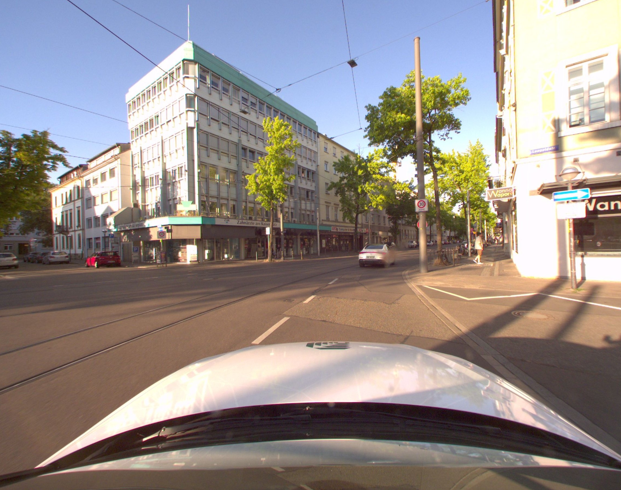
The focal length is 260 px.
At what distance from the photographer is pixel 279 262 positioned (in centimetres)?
2451

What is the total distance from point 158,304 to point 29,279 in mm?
15519

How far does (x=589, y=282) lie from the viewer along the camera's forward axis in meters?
8.23

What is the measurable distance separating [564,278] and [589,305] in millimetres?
4146

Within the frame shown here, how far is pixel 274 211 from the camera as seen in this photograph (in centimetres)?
3179

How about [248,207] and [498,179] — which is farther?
[248,207]

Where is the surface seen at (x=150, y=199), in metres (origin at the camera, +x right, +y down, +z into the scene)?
(-17.16, -4.81, 29.36)

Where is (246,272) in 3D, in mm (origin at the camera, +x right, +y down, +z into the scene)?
(-3568, 1524, 15136)

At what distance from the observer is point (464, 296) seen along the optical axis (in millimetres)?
7146

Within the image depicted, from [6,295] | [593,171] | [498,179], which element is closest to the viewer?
[593,171]

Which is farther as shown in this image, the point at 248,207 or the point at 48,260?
the point at 48,260

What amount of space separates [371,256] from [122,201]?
3235 centimetres

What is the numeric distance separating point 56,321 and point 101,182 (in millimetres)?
40075

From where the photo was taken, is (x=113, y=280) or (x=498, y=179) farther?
(x=498, y=179)

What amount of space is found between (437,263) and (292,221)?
2039 centimetres

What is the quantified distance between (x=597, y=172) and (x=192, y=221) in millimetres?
23148

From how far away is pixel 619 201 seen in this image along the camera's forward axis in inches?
324

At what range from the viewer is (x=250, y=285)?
1014 cm

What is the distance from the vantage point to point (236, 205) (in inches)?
1108

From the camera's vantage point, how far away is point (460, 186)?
1247 inches

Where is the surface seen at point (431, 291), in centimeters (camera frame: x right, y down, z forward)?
(377, 143, 804)

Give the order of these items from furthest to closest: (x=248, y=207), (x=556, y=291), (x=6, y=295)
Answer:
1. (x=248, y=207)
2. (x=6, y=295)
3. (x=556, y=291)

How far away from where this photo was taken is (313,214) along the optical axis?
39492mm
